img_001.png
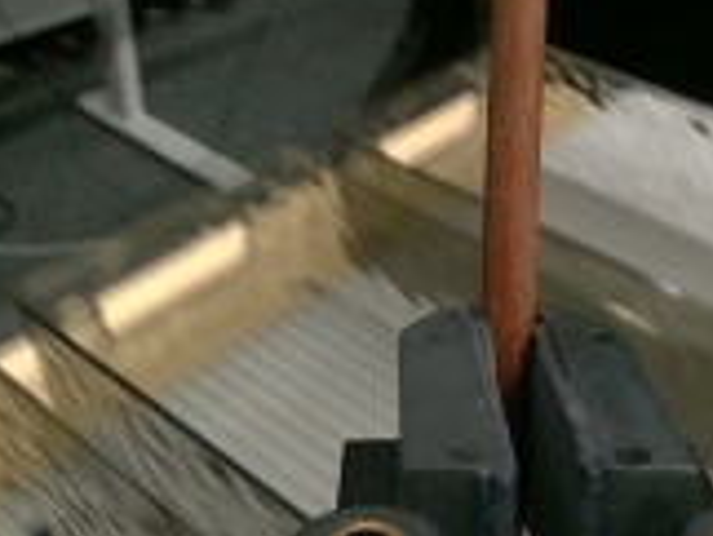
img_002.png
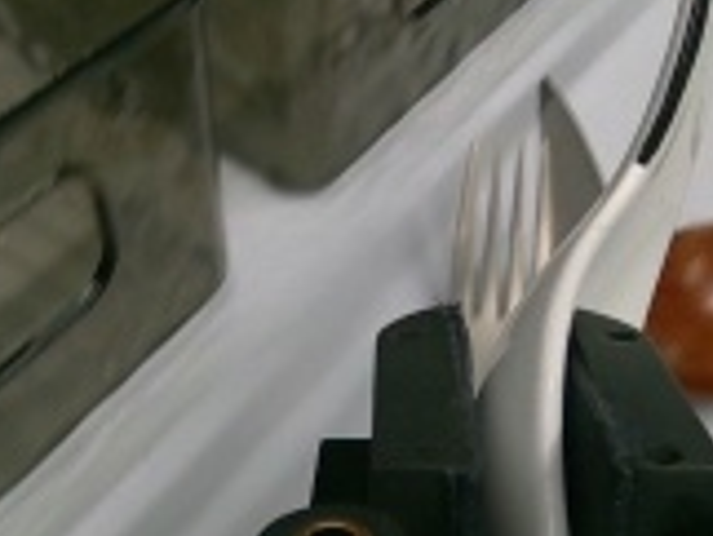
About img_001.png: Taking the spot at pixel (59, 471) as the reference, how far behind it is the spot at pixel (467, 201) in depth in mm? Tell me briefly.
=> About 85 mm.
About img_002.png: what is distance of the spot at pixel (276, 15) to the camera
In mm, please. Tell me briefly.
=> 199 mm from the camera.
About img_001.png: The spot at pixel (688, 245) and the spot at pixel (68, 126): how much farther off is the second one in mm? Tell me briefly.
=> Around 1435 mm, I think.
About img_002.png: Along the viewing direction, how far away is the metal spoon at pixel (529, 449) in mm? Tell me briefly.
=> It's about 87 mm away.
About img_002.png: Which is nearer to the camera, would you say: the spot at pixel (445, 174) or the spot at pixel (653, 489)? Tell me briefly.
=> I'd say the spot at pixel (653, 489).
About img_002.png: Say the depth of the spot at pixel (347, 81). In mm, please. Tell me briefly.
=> That's 223 mm.
